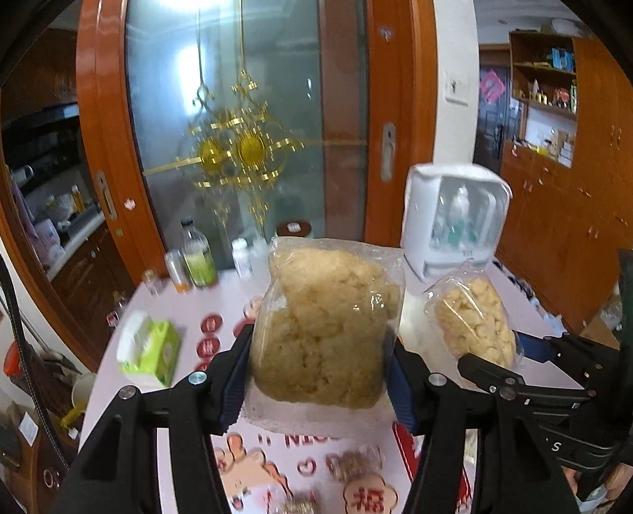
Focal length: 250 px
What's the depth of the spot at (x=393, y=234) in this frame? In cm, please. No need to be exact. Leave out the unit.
75
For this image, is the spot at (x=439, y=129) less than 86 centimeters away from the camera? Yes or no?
yes
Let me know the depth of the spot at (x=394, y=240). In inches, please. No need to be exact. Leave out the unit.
30
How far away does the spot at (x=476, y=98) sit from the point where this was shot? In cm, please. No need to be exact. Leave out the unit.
51
